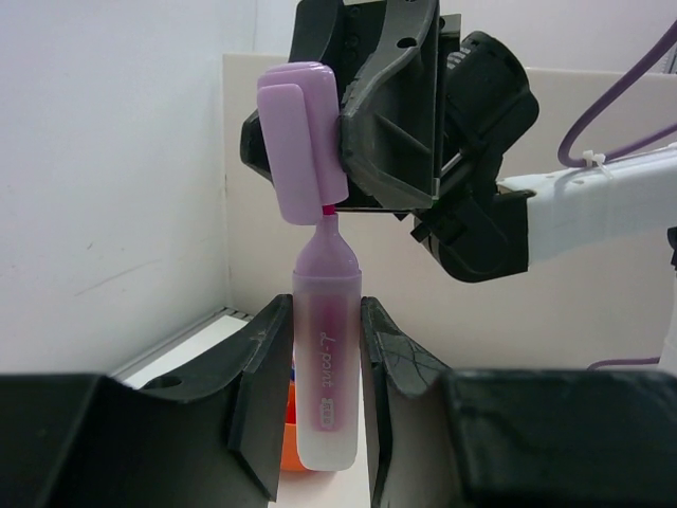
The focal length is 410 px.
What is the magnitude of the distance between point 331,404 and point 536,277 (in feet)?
2.262

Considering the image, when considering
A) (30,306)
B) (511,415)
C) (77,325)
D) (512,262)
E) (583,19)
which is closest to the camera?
(511,415)

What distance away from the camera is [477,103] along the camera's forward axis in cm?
25.6

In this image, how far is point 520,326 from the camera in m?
0.776

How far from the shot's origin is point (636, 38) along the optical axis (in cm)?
138.7

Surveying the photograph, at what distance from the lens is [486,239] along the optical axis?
284mm

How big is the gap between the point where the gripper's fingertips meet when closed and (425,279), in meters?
0.690

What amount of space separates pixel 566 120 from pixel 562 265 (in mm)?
249

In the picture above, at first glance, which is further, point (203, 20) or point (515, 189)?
point (203, 20)

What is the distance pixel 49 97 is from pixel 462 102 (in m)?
0.560

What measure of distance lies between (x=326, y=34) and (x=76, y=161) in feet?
1.850

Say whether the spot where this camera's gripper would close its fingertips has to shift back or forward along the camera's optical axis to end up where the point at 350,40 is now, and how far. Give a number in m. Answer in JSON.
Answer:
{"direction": "forward", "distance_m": 0.045}

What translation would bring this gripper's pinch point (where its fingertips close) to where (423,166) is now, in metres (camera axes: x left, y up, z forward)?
(-0.040, 0.055, 0.022)

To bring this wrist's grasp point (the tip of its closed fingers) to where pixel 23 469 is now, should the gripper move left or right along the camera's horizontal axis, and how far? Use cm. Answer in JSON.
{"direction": "left", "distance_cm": 1.8}

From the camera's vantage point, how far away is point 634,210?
0.296 metres

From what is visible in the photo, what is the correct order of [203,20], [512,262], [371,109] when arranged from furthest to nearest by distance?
1. [203,20]
2. [512,262]
3. [371,109]

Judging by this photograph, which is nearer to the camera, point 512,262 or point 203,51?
point 512,262

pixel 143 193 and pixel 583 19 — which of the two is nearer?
pixel 143 193

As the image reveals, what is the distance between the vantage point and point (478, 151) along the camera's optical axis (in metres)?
0.268

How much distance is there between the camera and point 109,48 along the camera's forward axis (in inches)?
23.81

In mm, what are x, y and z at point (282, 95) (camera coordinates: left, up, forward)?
(16, 44, 111)

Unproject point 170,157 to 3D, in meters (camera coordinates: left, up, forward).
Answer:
(0.314, 0.188, 0.756)

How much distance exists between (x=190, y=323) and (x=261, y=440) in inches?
34.42

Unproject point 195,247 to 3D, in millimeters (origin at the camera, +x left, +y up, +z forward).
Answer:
(308, 26, 868)

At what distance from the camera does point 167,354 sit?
748 millimetres

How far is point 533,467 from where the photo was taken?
0.030 metres

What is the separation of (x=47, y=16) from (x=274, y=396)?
64.9cm
